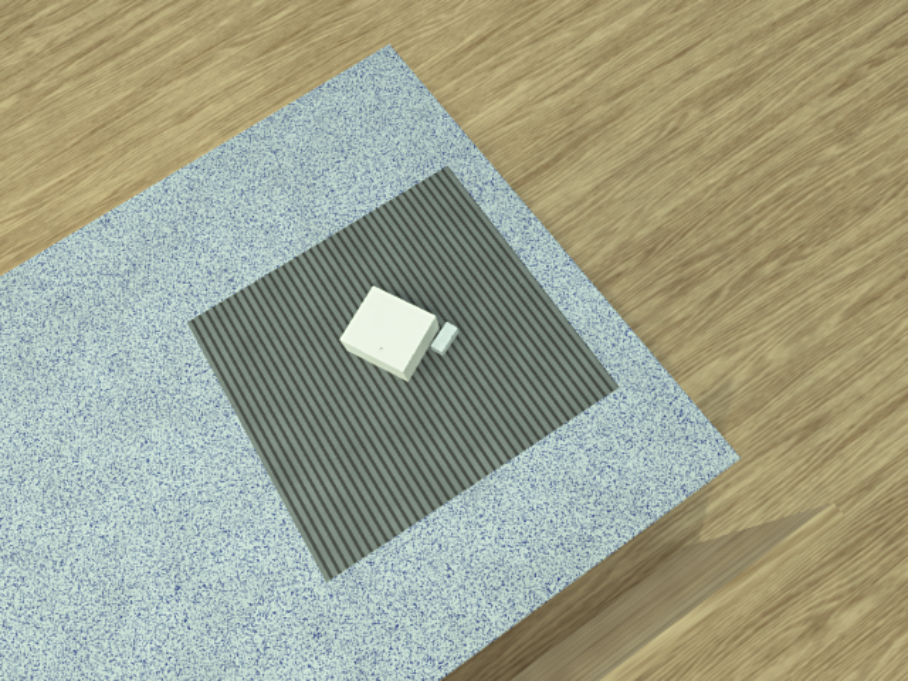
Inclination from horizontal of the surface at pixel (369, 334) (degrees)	0
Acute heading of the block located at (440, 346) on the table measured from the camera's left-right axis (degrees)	58
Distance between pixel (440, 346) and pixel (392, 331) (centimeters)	7.3
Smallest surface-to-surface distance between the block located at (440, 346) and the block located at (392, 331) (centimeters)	0.7
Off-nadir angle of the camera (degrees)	21
